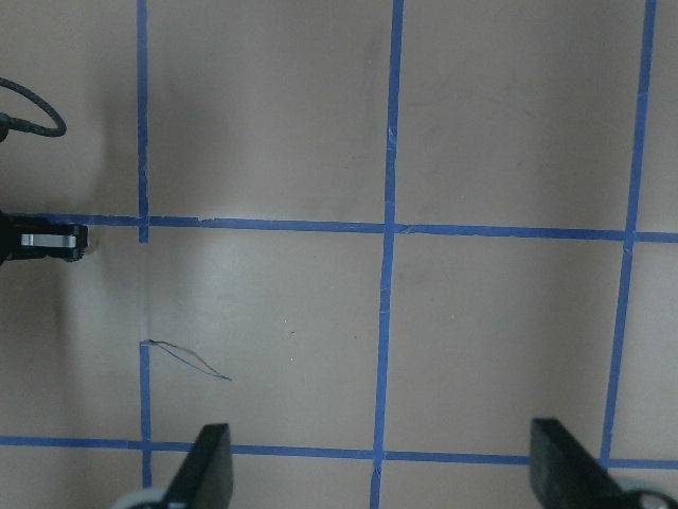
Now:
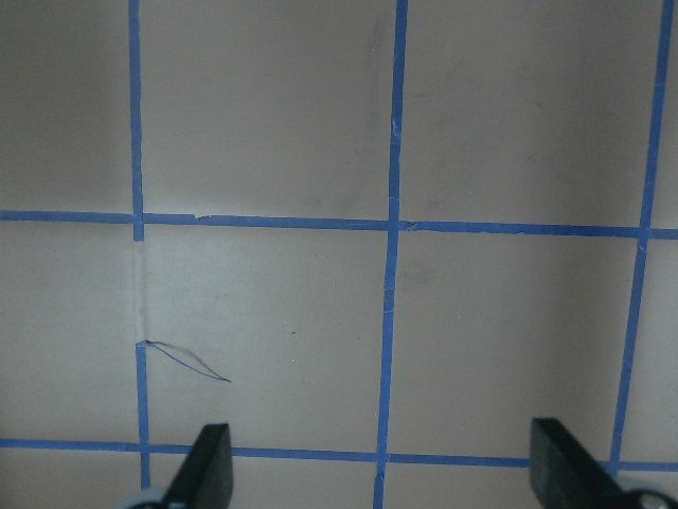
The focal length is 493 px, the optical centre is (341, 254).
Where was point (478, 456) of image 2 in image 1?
[472, 454]
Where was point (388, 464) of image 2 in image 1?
[384, 462]
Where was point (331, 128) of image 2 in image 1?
[329, 135]
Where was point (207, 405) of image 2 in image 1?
[208, 404]
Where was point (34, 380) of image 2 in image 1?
[39, 378]
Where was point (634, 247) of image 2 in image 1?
[620, 249]
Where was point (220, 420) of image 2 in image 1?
[220, 419]
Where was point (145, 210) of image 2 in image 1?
[150, 213]
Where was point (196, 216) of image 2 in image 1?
[199, 219]
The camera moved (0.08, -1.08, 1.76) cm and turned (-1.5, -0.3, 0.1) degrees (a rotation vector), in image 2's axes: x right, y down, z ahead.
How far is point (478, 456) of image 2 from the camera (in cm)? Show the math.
Same point in image 1: (472, 454)
Lens distortion: small
Corrected for the turn = (472, 454) rotated by (1.5, 0.3, -0.1) degrees = (474, 439)
Disparity in y = 439 − 456 = -17 px
Pixels from centre = 439 − 254 = 185 px
Depth = (focal length × move down − pixels from centre × move ahead) ÷ disparity = (493 × (-1.08) − 185 × 1.76) ÷ (-17) = (-532.44 − 325.6) ÷ (-17) = -858.04 ÷ (-17) = 50.5 cm
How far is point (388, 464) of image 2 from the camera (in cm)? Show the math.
Same point in image 1: (384, 462)
Lens distortion: small
Corrected for the turn = (384, 462) rotated by (1.5, 0.3, -0.1) degrees = (386, 447)
Disparity in y = 447 − 464 = -17 px
Pixels from centre = 447 − 254 = 193 px
Depth = (focal length × move down − pixels from centre × move ahead) ÷ disparity = (493 × (-1.08) − 193 × 1.76) ÷ (-17) = (-532.44 − 339.68) ÷ (-17) = -872.12 ÷ (-17) = 51.3 cm
